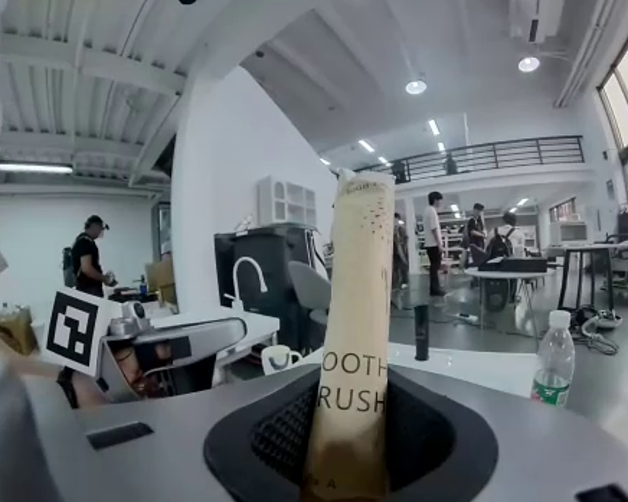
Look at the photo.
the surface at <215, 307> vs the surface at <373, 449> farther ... The surface at <215, 307>.
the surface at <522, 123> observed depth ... 3.55 m.
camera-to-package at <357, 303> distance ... 0.09 m.
